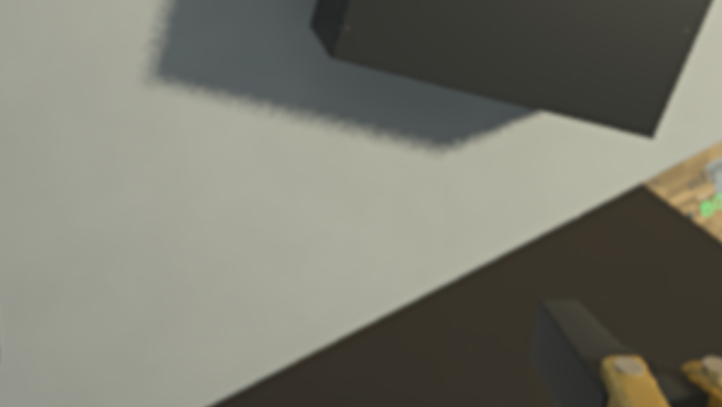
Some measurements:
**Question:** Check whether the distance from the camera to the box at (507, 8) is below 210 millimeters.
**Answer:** no

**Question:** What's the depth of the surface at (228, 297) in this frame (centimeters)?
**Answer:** 58 centimeters

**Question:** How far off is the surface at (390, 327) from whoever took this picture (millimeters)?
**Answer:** 1201 millimeters

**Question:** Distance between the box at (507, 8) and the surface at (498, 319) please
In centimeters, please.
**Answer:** 72 centimeters

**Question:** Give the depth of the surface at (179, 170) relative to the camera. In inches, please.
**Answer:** 21 inches

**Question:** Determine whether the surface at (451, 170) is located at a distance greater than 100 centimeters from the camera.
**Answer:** no

